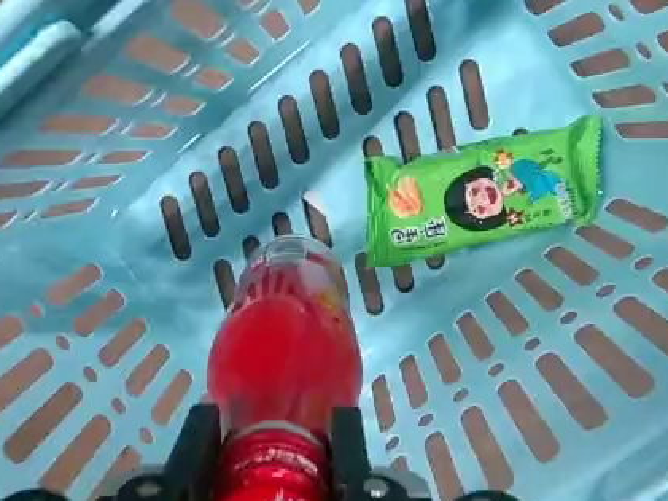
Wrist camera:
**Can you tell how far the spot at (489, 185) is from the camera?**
Estimated at 12.2 in.

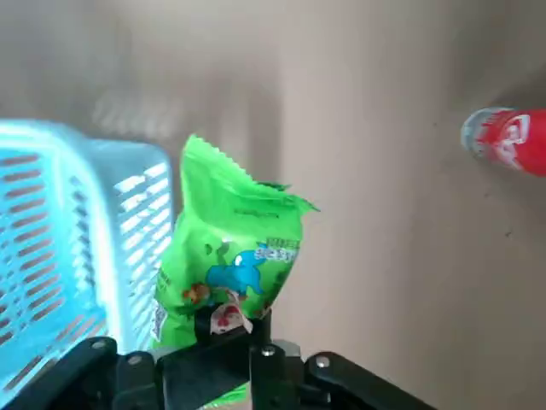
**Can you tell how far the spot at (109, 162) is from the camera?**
Estimated at 10.2 in.

